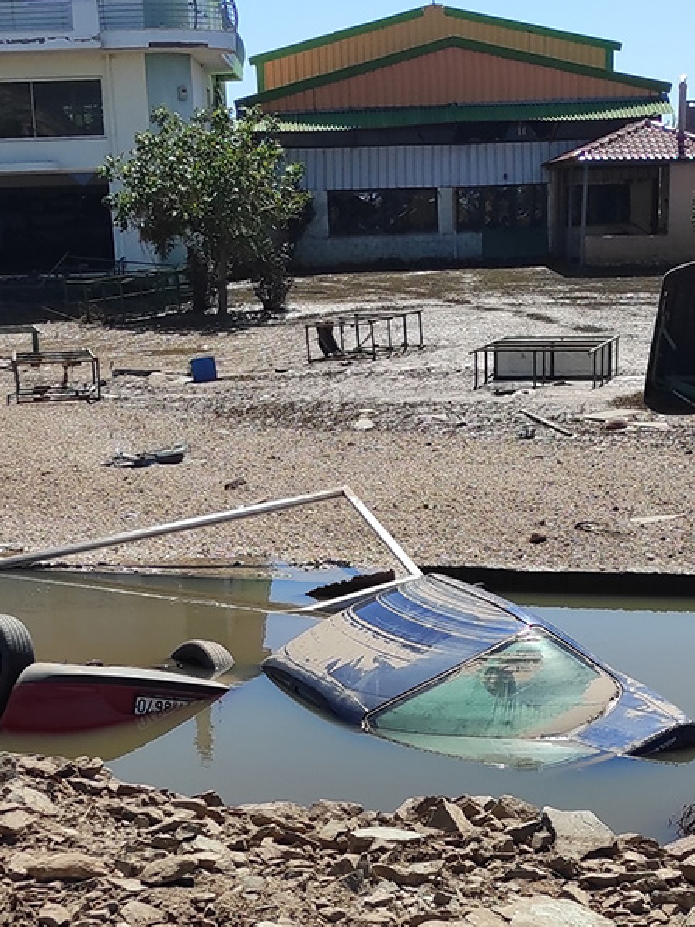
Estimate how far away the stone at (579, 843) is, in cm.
650.6
